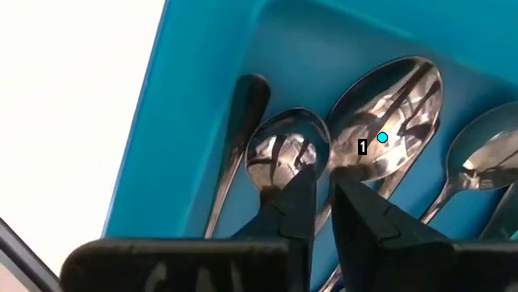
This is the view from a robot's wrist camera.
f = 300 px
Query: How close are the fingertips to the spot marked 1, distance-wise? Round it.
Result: Approximately 0.03 meters
